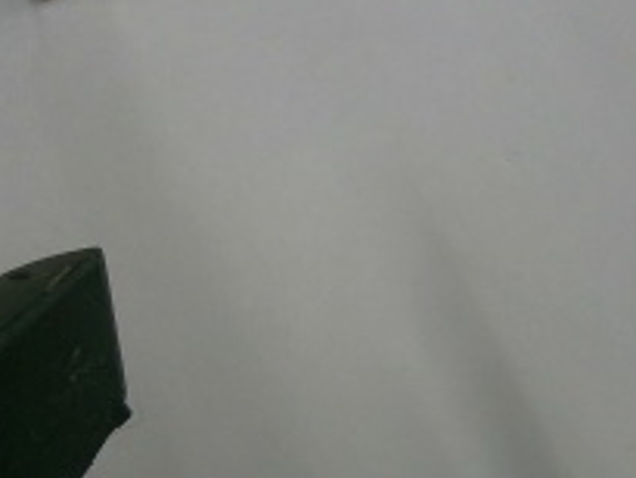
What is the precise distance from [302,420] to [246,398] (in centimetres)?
1.6

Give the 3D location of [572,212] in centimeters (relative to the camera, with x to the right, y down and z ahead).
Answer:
(7.2, -0.8, 18.6)

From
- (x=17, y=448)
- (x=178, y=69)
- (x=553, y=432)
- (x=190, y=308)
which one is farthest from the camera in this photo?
(x=178, y=69)

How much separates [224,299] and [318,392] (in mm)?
37

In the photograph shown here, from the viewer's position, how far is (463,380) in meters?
0.176

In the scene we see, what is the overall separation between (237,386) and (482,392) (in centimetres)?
6.6

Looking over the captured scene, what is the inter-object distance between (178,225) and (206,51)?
5.6 centimetres

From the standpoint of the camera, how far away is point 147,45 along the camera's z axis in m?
0.219

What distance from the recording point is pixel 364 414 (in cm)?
17.6

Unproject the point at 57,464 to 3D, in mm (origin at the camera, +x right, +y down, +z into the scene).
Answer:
(-29, 25, 77)

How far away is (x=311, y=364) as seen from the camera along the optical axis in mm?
182

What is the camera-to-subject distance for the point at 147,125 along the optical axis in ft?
0.689

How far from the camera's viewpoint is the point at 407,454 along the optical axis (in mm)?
172

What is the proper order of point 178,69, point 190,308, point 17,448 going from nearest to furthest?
1. point 17,448
2. point 190,308
3. point 178,69

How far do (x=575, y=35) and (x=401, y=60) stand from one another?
54 millimetres

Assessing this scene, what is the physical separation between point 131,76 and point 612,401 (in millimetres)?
169

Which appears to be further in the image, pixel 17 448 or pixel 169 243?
pixel 169 243

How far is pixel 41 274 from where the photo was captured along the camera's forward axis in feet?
0.286

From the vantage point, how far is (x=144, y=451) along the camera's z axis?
0.181 m

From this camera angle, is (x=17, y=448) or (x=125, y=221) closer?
(x=17, y=448)

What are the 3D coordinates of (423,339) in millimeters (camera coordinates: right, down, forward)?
(29, 27, 180)

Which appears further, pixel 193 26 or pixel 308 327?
pixel 193 26

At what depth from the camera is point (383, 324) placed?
183 millimetres
